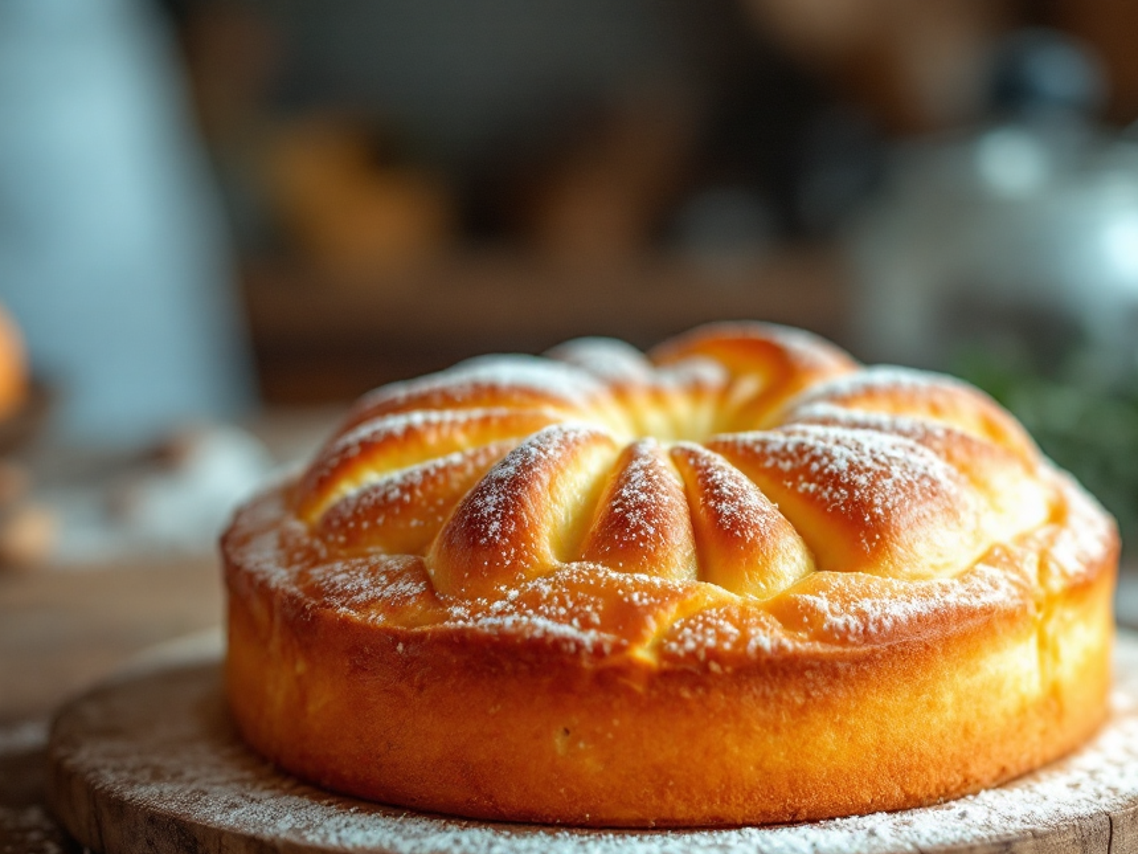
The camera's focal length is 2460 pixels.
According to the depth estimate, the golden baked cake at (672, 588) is 0.51 meters from the camera.
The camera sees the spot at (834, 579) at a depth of 0.52 meters.
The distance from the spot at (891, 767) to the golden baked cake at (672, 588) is 0.06 meters.
